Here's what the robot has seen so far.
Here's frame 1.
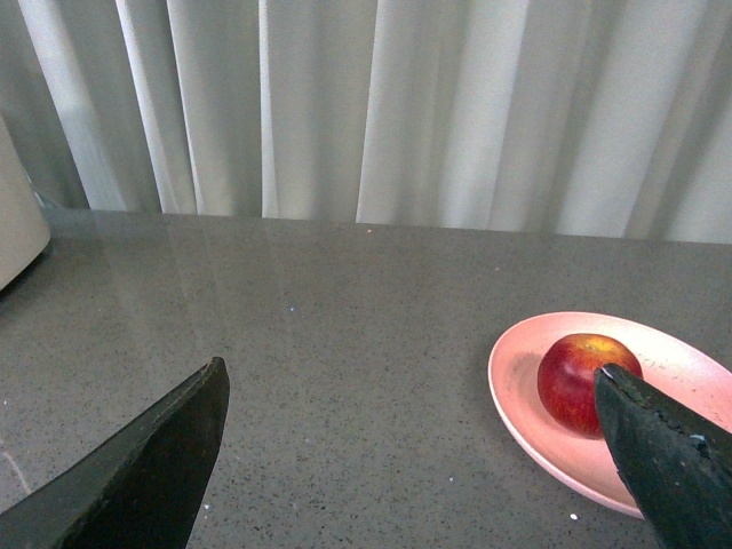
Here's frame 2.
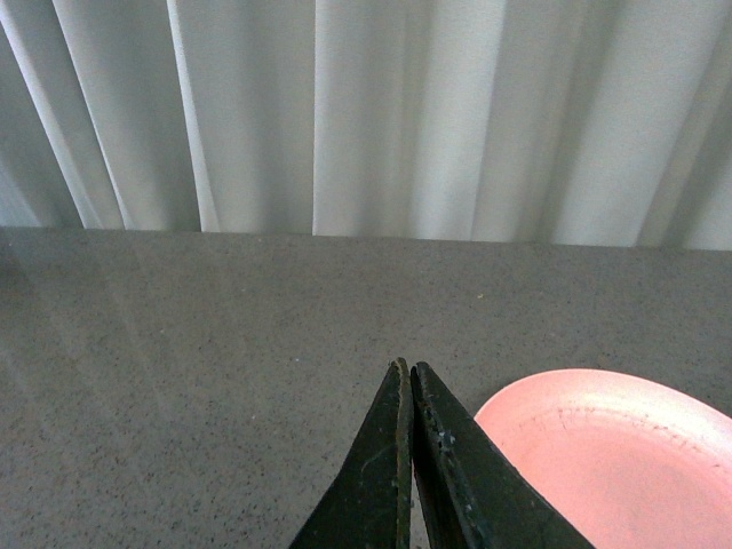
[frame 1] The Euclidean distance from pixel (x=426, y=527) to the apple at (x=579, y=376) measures 6 inches.
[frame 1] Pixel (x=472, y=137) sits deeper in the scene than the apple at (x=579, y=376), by 11 inches.
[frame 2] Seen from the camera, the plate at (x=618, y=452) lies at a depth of 13 inches.
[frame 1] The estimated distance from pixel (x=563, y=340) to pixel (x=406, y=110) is 16 inches.
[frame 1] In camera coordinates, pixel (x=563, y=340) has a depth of 15 inches.
